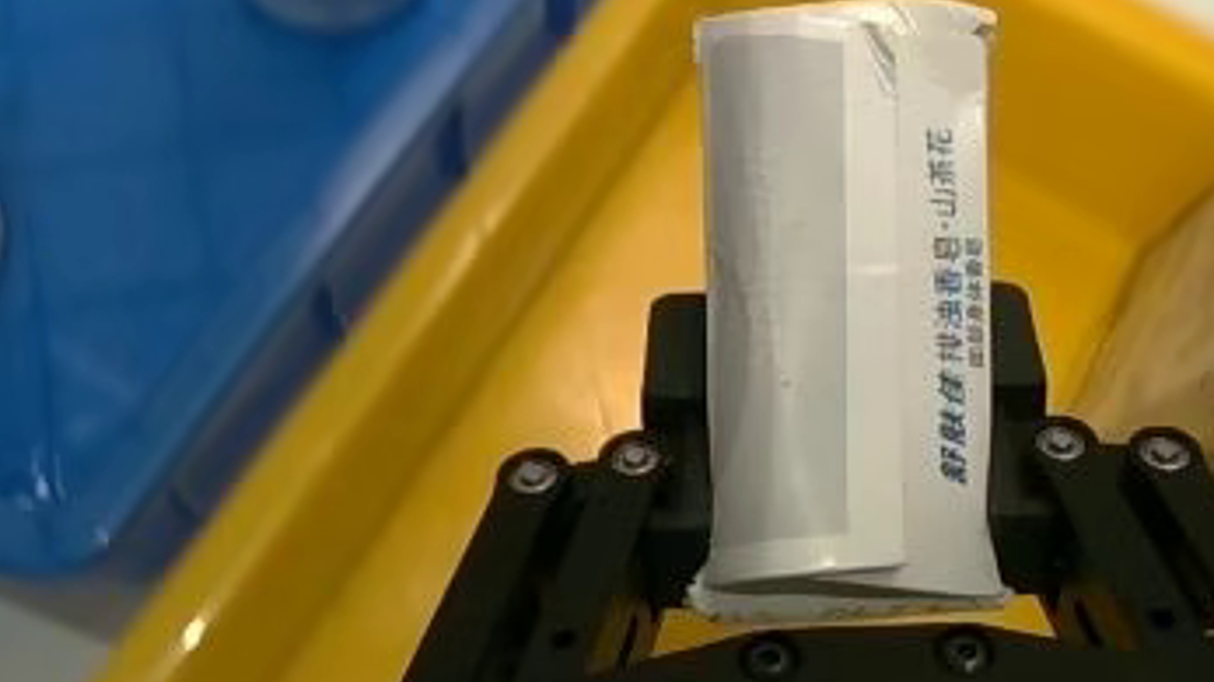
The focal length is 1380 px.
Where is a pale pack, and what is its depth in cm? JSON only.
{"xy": [844, 253], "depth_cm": 15.5}
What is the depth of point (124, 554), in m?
0.219
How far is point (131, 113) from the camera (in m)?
0.311
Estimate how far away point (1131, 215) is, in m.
0.326
